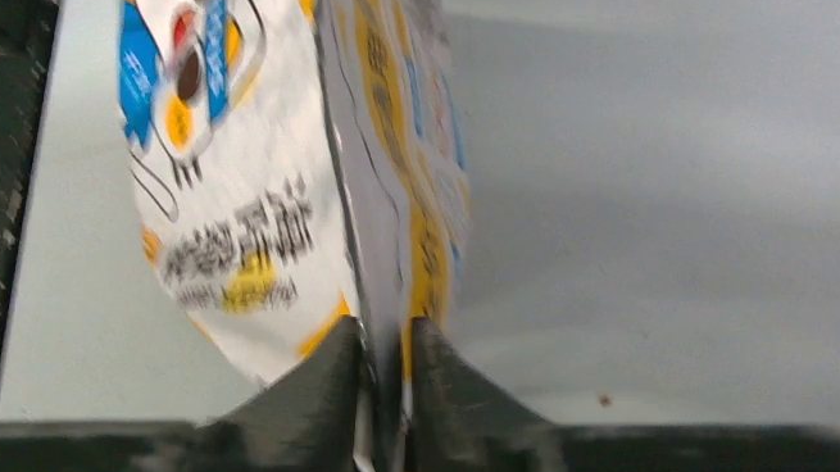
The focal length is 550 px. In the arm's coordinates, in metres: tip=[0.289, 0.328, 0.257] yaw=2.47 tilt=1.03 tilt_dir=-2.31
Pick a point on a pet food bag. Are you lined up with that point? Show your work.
Pet food bag: at (287, 112)
Spot straight below the gripper: (348, 334)
Error right in the image ≈ -0.027 m
Error up in the image ≈ 0.066 m
Image right, in the arm's axes = (cos(yaw), sin(yaw)) = (cos(2.47), sin(2.47)) = (-0.783, 0.622)
Image up, in the arm's axes = (-sin(yaw), cos(yaw)) = (-0.622, -0.783)
Move = error right × image right + error up × image up = -0.027 × (-0.783, 0.622) + 0.066 × (-0.622, -0.783) = (-0.020, -0.068) m
Goal = tip + move = (0.289, 0.328) + (-0.020, -0.068) = (0.269, 0.260) m
Distance to move = √((-0.020)² + (-0.068)²) = 0.071 m
Lined up (within 0.02 m)? 0.071 ≥ 0.02, so no
